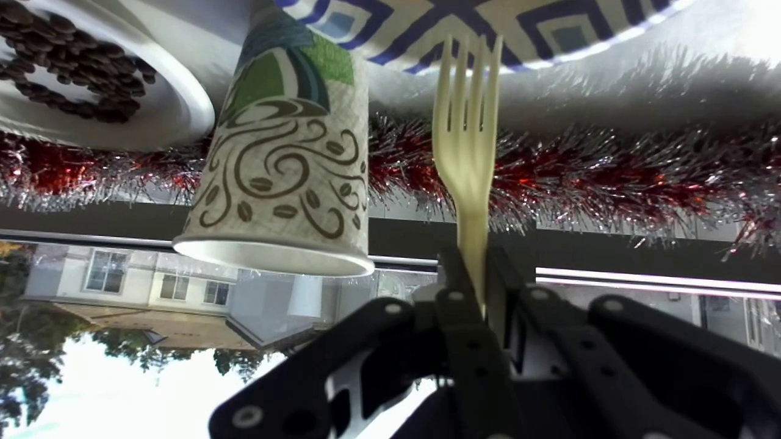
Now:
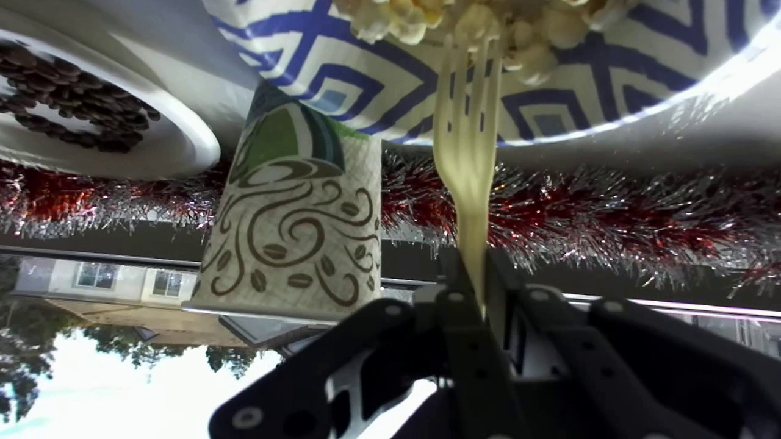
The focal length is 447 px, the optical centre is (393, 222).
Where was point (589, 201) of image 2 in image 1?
[579, 160]
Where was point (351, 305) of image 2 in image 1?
[336, 239]
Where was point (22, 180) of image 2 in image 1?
[24, 152]
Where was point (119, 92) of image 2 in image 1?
[114, 52]
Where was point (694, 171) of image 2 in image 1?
[681, 127]
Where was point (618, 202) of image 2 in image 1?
[607, 160]
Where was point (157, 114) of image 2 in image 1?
[152, 76]
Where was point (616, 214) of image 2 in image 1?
[606, 173]
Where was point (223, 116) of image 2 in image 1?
[215, 78]
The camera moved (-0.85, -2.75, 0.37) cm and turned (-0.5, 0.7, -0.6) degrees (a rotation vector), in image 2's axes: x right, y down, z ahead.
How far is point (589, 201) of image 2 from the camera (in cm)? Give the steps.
Match in image 1: (579, 160)
Lens distortion: small
Without the rotation = (579, 160) rotated by (0.5, -0.7, 0.6) degrees = (574, 158)
Shift in y = 158 - 201 = -43 px
Pixels from centre = 158 - 222 = -64 px
Depth = (focal length * move down - pixels from centre * move ahead) / shift = (447 * (-2.75) - (-64) * 0.37) / (-43) = (-1229.25 - (-23.68)) / (-43) = -1205.57 / (-43) = 28.0 cm
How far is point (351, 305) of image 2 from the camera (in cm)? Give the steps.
Match in image 1: (336, 239)
Lens distortion: small
Without the rotation = (336, 239) rotated by (0.5, -0.7, 0.6) degrees = (330, 234)
Shift in y = 234 - 305 = -71 px
Pixels from centre = 234 - 222 = 12 px
Depth = (focal length * move down - pixels from centre * move ahead) / shift = (447 * (-2.75) - 12 * 0.37) / (-71) = (-1229.25 - 4.44) / (-71) = -1233.69 / (-71) = 17.4 cm
